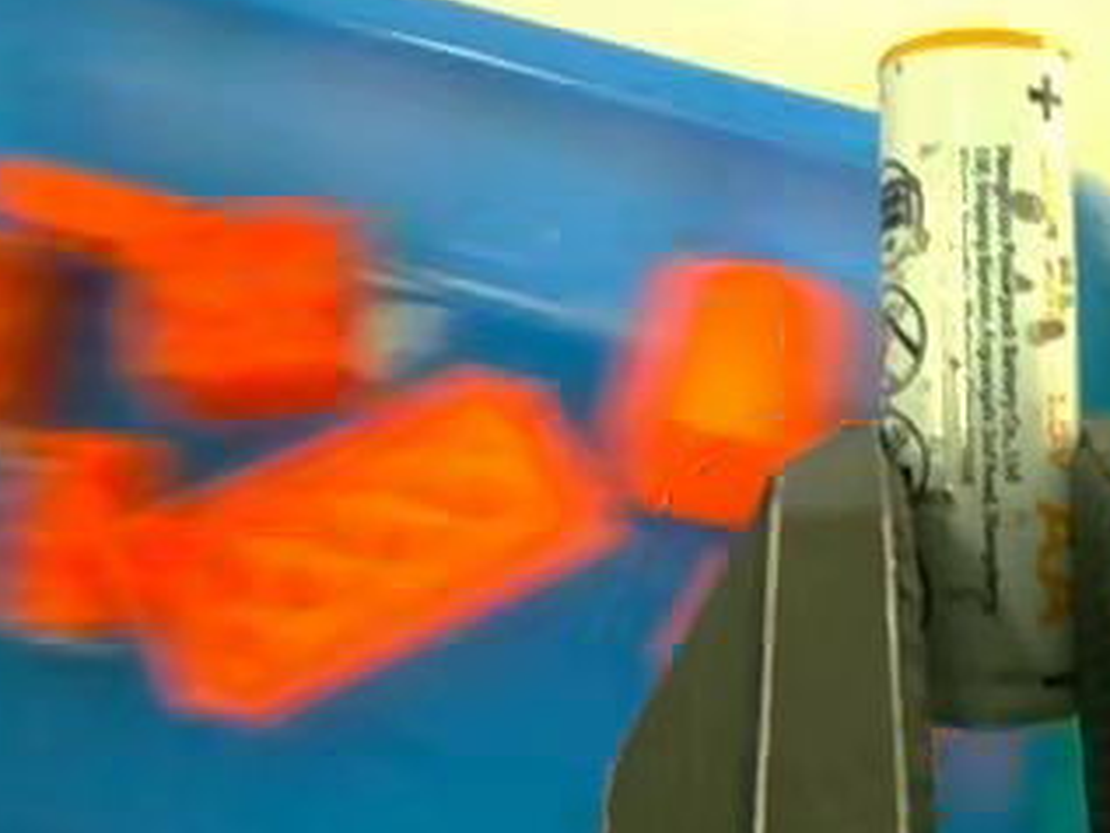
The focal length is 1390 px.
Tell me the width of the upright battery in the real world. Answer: Around 13 millimeters across.
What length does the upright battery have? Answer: Roughly 47 millimeters at its longest.
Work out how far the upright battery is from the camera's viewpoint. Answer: That's 92 millimeters.
